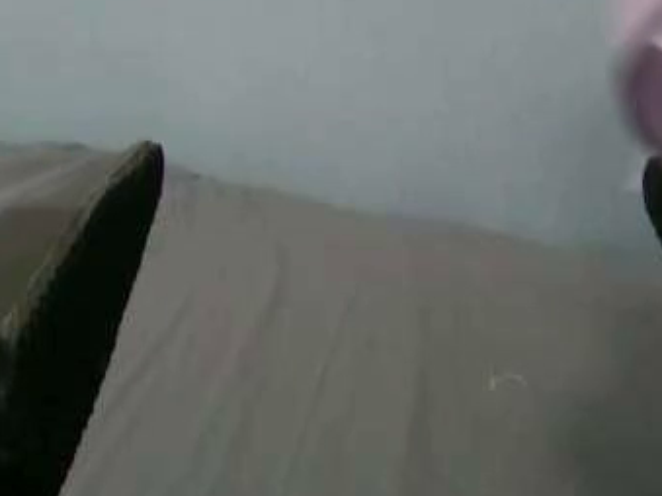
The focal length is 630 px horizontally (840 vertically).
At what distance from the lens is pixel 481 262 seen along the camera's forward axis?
1.878ft

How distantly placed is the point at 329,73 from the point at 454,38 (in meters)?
0.137

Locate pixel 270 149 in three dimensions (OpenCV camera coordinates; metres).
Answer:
(-0.069, -0.085, 0.720)

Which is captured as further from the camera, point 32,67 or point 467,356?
point 32,67

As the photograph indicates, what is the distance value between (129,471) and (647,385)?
35.8cm

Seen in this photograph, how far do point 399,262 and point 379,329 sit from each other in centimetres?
8.7

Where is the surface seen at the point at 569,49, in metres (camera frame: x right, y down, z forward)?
(0.240, -0.150, 0.618)

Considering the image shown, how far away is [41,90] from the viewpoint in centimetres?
76.1

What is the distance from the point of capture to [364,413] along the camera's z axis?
431 millimetres

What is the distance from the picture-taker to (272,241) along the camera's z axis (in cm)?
58.5

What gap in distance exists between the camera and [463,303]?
525 mm

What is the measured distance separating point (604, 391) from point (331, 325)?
0.203 m

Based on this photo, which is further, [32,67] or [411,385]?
[32,67]

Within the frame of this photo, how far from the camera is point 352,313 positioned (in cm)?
50.8

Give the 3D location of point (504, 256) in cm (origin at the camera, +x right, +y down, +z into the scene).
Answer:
(16.1, 0.5, 58.3)

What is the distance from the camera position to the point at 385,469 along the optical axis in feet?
1.306

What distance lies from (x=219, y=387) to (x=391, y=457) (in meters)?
0.122

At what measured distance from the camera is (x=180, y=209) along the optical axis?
24.37 inches

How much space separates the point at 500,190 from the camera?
0.678m

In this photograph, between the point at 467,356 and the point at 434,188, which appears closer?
the point at 467,356

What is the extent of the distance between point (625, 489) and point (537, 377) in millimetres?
86
